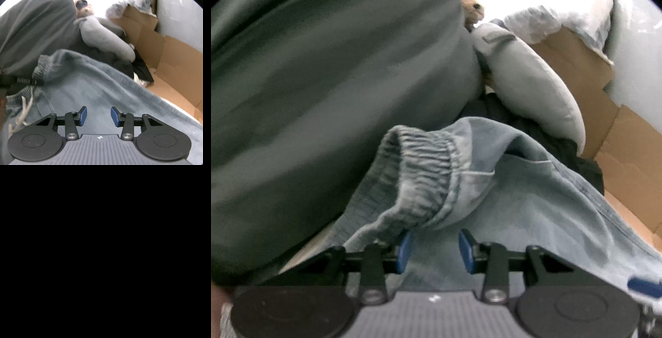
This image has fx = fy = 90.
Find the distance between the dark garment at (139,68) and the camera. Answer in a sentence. From the lens, the dark garment at (139,68) is about 38.9 centimeters away.
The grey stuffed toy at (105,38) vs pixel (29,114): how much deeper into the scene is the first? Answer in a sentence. Subtracting the depth of pixel (29,114) from that of the grey stuffed toy at (105,38) gives 6.8 centimeters.
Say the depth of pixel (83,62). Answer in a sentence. The estimated depth of pixel (83,62) from the camera is 25.8 centimeters.
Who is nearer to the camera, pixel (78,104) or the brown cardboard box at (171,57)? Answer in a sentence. Of pixel (78,104) and the brown cardboard box at (171,57), the lower depth value goes to pixel (78,104).
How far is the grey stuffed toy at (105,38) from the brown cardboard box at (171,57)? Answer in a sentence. The Euclidean distance from the grey stuffed toy at (105,38) to the brown cardboard box at (171,57) measures 30.9 centimeters.
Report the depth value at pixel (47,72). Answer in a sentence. The estimated depth of pixel (47,72) from the camera is 25.8 centimeters.
